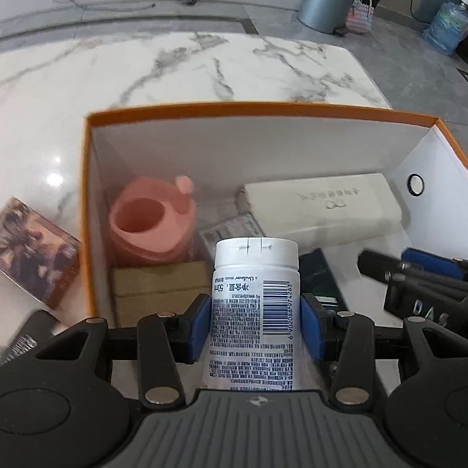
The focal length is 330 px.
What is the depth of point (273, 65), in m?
0.434
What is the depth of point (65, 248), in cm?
21.5
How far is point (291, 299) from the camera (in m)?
0.142
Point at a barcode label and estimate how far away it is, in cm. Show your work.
Location: (277, 293)
Edge pixels: (277, 280), (277, 335)
Size in pixels = 335 - 280 = 55 px
Physical size ≈ 2.4 cm
Distance from the camera = focal length × physical size / size in pixels = 330 × 2.4 / 55 = 14.4 cm
